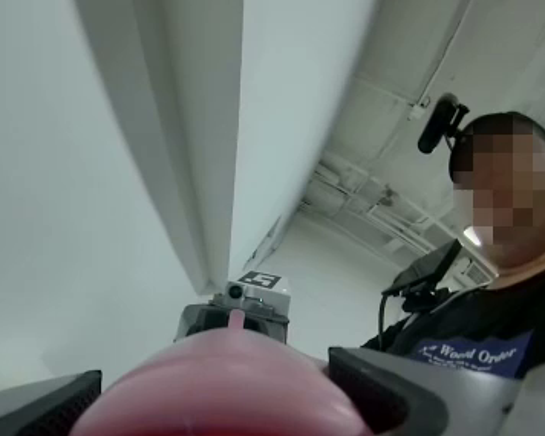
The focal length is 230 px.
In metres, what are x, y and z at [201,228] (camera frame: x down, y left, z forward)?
(0.045, 0.309, 0.976)

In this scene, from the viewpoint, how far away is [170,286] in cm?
100.8

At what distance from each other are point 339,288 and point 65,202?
272.0 cm

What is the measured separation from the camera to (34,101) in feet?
0.622

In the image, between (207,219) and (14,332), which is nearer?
(14,332)

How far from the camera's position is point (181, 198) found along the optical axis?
69.3cm

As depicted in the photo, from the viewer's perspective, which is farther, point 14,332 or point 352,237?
point 352,237

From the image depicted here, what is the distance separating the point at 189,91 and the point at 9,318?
61.8 centimetres

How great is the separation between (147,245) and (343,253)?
8.472 ft

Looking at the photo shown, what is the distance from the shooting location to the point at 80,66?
0.229 meters

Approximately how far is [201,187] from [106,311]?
524mm

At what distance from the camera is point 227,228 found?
800 mm

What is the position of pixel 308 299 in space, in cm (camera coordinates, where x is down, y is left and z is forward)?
(88.0, -41.7, 249.2)

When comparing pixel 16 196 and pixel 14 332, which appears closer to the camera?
pixel 16 196

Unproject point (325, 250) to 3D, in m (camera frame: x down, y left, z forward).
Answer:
(0.381, -0.644, 2.839)

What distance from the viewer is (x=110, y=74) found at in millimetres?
283

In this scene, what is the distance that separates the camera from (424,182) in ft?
7.159

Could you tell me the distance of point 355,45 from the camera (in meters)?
1.091

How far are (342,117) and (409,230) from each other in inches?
55.38

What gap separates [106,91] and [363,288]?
2.946m

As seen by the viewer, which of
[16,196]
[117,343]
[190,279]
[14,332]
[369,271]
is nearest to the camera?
[16,196]

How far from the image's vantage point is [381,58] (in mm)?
1493

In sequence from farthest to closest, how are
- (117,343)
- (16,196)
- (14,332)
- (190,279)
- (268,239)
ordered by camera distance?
(268,239), (190,279), (117,343), (14,332), (16,196)
